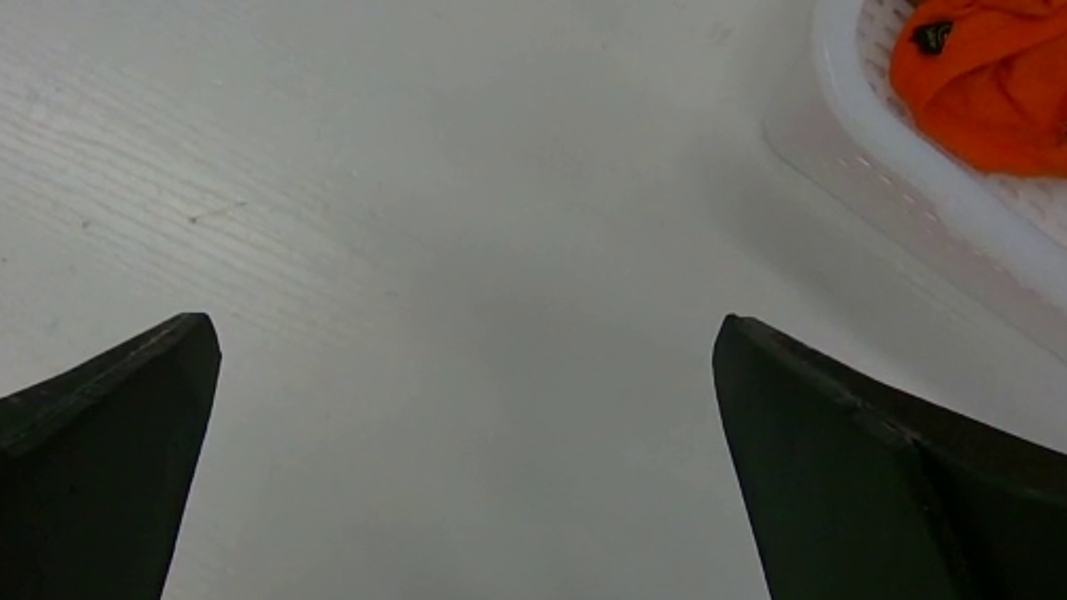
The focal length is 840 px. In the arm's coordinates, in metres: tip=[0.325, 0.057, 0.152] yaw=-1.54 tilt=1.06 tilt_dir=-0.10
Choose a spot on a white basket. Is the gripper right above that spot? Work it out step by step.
White basket: pixel (1049, 252)
Spot straight below the gripper: (375, 354)
Gap right in the picture ~ 0.181 m
Gap up in the picture ~ 0.025 m
Picture right, in the arm's axes = (cos(yaw), sin(yaw)) = (cos(-1.54), sin(-1.54)) = (0.031, -1.000)
Picture up, in the arm's axes = (-sin(yaw), cos(yaw)) = (1.000, 0.031)
Move = gap right * picture right + gap up * picture up = 0.181 * (0.031, -1.000) + 0.025 * (1.000, 0.031) = (0.031, -0.180) m
Goal = tip + move = (0.325, 0.057) + (0.031, -0.180) = (0.356, -0.123) m
Length of the move = sqrt(0.031**2 + (-0.180)**2) = 0.183 m
Lined up (within 0.02 m)? 0.183 >= 0.02, so no
